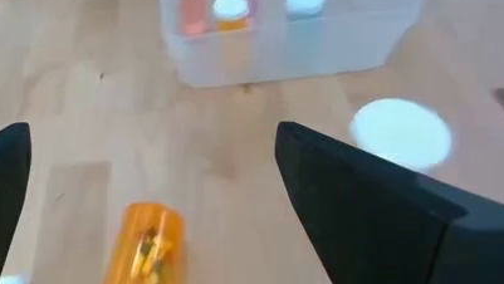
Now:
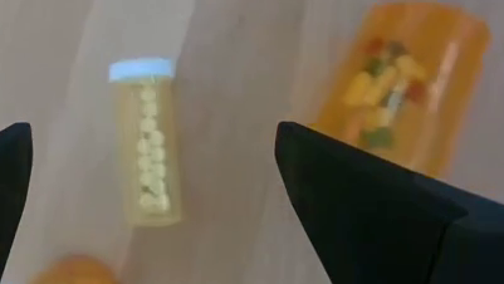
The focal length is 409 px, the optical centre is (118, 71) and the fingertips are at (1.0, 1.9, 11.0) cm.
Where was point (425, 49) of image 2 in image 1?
[171, 230]
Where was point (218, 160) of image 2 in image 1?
out of view
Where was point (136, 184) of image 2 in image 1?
out of view
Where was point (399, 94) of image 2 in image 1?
[160, 262]
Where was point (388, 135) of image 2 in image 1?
out of view
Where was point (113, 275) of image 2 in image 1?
out of view
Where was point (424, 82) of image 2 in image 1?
[167, 249]
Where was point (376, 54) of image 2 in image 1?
[145, 240]
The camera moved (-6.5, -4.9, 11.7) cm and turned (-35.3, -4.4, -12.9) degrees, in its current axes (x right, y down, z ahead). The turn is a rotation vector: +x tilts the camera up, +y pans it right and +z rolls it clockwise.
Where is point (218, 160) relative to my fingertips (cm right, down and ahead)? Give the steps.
Match in image 1: out of view, so can't triangulate
Depth by eye ≈ 16.7 cm
Right of the camera = (x - centre x) × depth / focal length = (218 - 118) × 16.7 / 409 = 4.1 cm
Down from the camera = (y - centre y) × depth / focal length = (160 - 71) × 16.7 / 409 = 3.6 cm
Offset = (right, down, depth) - fingertips = (4.1, 3.6, 16.7) - (1.0, 1.9, 11.0) = (3.1, 1.7, 5.7) cm
If I closed now, would that point be between the fingertips? no
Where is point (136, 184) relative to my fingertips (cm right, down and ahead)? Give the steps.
Match in image 1: out of view, so can't triangulate
Depth by eye ≈ 17.0 cm
Right of the camera = (x - centre x) × depth / focal length = (136 - 118) × 17.0 / 409 = 0.7 cm
Down from the camera = (y - centre y) × depth / focal length = (184 - 71) × 17.0 / 409 = 4.7 cm
Offset = (right, down, depth) - fingertips = (0.7, 4.7, 17.0) - (1.0, 1.9, 11.0) = (-0.3, 2.8, 6.0) cm
If I closed now, would that point be between the fingertips? no
